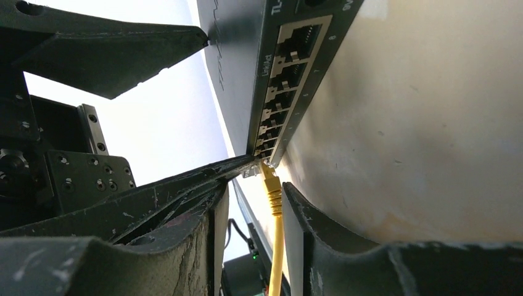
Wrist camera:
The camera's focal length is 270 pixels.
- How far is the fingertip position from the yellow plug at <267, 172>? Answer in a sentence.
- The yellow plug at <267, 172> is located 0.4 inches from the end effector's fingertips.
